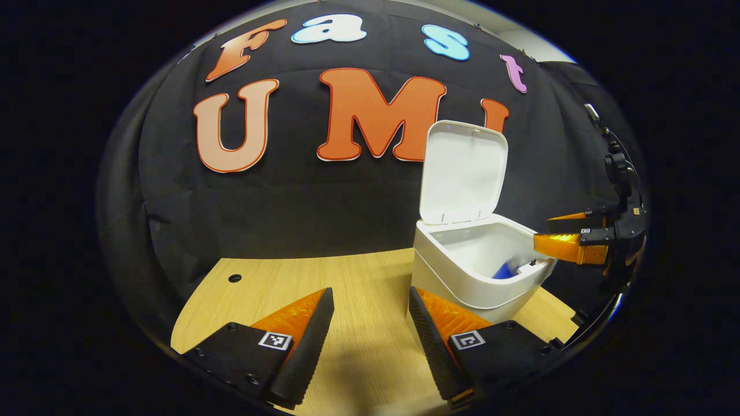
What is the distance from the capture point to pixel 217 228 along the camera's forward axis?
48.9 cm

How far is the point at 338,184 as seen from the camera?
0.52 meters

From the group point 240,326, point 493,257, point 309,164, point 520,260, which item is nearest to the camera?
point 240,326

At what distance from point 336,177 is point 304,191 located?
4.01 inches

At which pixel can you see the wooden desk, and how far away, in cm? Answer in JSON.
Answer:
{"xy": [347, 283], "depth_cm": 53.4}

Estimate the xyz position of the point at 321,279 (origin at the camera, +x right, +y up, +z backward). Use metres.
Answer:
(-0.157, -0.250, -0.550)

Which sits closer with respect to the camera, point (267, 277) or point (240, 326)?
point (240, 326)

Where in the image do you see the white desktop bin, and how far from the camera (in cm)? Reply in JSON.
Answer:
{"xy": [462, 289], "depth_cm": 17.0}

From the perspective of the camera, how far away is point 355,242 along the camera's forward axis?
2.089 ft

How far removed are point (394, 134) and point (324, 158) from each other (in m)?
0.21

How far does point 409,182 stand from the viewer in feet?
1.85

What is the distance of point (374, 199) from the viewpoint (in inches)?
22.35

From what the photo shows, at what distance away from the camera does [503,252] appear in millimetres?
312

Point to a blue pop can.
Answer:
[507, 270]

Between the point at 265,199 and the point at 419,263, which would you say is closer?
the point at 419,263

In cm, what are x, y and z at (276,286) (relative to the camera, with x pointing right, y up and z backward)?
(-30.5, -27.5, -49.9)

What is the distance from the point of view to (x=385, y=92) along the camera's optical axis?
41.0 cm

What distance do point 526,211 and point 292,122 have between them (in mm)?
1158

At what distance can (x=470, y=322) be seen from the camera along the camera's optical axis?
0.08 metres

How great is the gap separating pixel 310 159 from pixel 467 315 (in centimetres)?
49.9
